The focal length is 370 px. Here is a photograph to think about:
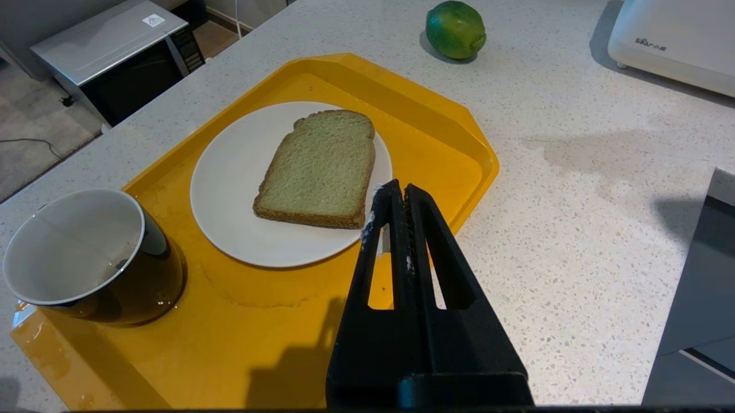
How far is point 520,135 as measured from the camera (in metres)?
0.43

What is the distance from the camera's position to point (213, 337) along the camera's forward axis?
311 mm

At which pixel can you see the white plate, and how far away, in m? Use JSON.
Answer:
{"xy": [229, 229], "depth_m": 0.350}

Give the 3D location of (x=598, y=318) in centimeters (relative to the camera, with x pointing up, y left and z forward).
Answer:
(-9.1, -19.5, 31.6)

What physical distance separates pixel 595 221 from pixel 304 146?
11.86 inches

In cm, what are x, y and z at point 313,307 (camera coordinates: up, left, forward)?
(-8.2, 4.8, 32.5)

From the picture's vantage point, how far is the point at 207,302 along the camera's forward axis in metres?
0.33

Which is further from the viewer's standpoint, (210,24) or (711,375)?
(210,24)

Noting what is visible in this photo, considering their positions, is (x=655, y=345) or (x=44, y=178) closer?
(x=655, y=345)

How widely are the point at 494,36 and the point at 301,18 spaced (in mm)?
281

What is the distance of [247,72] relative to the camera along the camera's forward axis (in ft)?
1.60

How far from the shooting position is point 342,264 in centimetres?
34.3

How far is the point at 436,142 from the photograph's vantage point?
42.3 centimetres

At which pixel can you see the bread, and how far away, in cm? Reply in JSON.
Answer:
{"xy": [318, 168], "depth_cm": 36.5}

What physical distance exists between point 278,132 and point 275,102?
63 mm

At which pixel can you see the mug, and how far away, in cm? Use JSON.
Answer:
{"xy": [86, 258], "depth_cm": 29.9}

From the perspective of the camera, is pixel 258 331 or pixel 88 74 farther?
pixel 88 74

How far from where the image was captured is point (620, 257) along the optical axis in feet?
1.14

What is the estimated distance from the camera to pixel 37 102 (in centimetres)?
161.2

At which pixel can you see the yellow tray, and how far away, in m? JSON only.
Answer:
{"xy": [459, 137], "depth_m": 0.409}

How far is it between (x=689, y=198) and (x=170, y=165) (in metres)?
0.54
